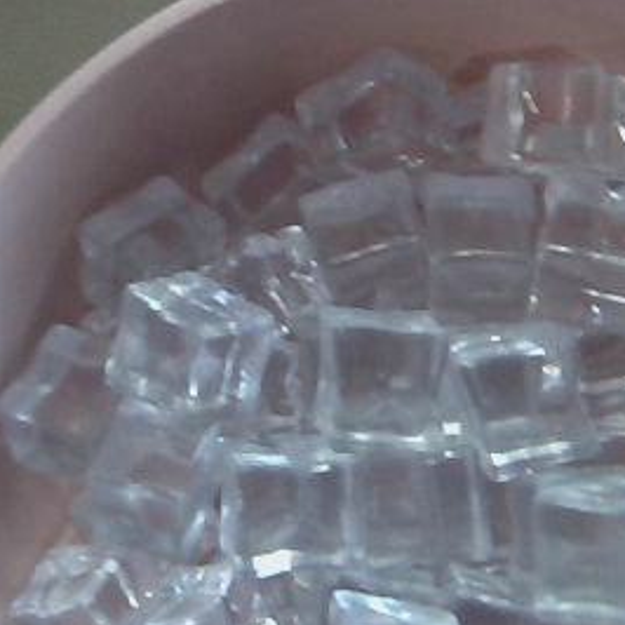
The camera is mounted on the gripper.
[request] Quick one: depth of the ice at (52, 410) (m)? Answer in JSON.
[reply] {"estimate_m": 0.217}
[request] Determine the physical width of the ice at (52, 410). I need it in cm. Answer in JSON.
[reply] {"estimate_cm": 2.1}
